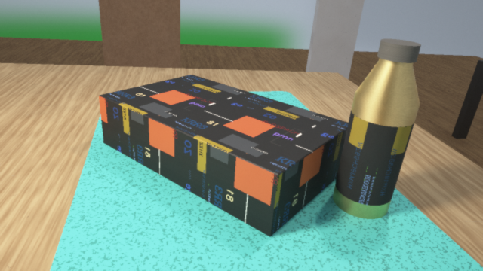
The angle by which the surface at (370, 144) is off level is 90 degrees.
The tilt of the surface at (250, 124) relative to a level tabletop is 0 degrees.
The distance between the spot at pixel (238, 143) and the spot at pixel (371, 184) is 12 cm.
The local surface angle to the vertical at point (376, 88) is 23 degrees.
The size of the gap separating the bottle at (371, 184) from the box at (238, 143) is 1 cm.
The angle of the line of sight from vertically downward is 65 degrees.
